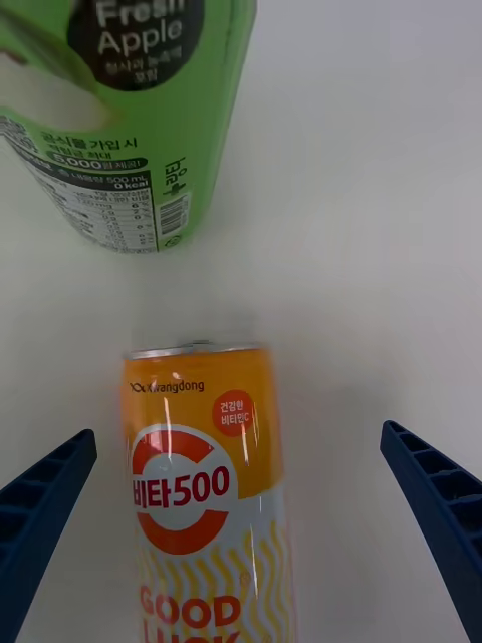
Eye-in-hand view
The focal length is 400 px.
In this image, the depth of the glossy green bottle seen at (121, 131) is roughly 7.4cm.
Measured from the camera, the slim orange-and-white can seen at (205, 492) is 11.3cm away.
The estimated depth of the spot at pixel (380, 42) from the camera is 19.5cm.
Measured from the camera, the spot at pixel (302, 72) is 18.6cm away.
